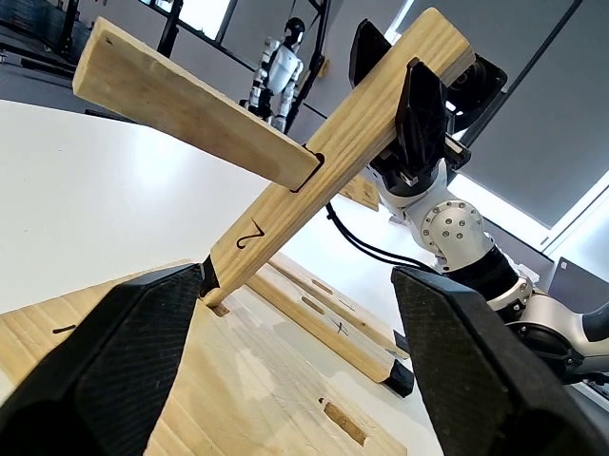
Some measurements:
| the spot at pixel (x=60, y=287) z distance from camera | 213 mm |
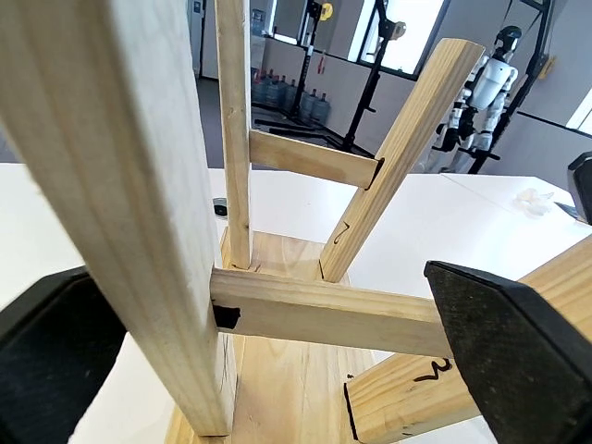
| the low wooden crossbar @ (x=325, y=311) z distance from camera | 85 mm |
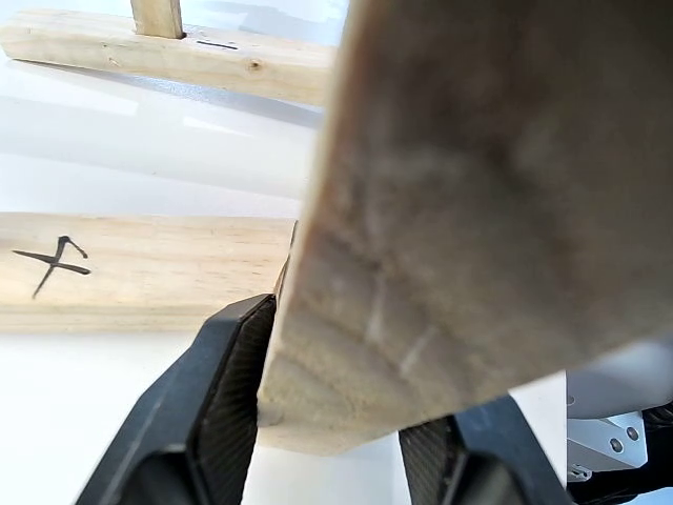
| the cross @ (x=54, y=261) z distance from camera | 104 mm |
